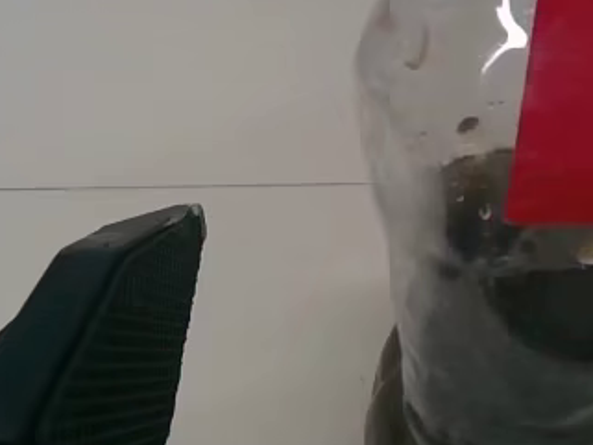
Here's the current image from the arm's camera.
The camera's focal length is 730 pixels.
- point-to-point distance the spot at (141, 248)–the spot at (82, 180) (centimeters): 19.0
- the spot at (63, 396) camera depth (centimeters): 6.5
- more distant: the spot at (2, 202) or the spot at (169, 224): spot at (2, 202)
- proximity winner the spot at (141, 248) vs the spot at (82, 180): spot at (141, 248)
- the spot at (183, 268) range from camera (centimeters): 9.6
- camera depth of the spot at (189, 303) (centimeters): 9.8
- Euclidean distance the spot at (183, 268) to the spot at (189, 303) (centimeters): 0.5
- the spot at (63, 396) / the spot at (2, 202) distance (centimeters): 21.0
